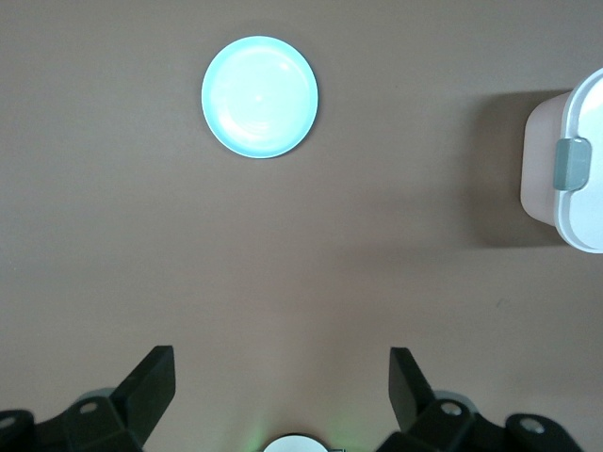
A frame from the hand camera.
distance from camera to the table located at (284, 378) (centimetres) = 69.2
distance from the surface at (253, 67) to the table located at (284, 378) (centimetres) = 55.4
range to the surface at (330, 197) (centimetres) = 62.4
